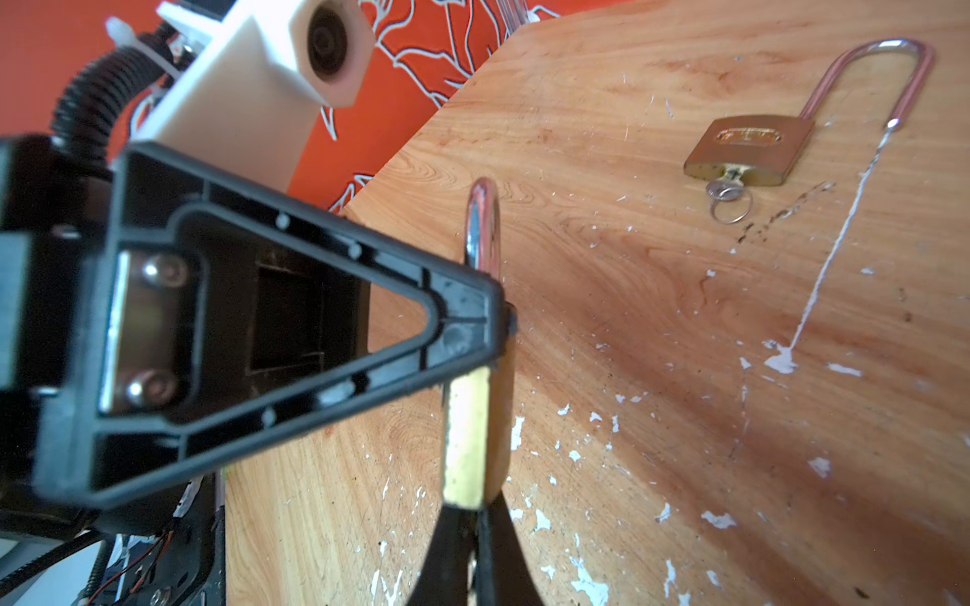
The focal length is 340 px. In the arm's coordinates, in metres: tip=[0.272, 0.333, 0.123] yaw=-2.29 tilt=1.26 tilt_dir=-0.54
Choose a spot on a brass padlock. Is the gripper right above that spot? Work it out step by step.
Brass padlock: pixel (749, 148)
Going straight down, the gripper lands at: (469, 486)
Offset right in the picture ≈ 0.160 m
Offset up in the picture ≈ 0.186 m
Picture right, in the arm's axes = (cos(yaw), sin(yaw)) = (cos(-2.29), sin(-2.29)) = (-0.659, -0.752)
Picture up, in the arm's axes = (-sin(yaw), cos(yaw)) = (0.752, -0.659)
Move = offset right × picture right + offset up × picture up = 0.160 × (-0.659, -0.752) + 0.186 × (0.752, -0.659) = (0.034, -0.243) m
New position = tip + move = (0.272, 0.333) + (0.034, -0.243) = (0.306, 0.090) m
Distance to move = √(0.034² + (-0.243)²) = 0.245 m
Lined up (within 0.02 m)? 0.245 ≥ 0.02, so no
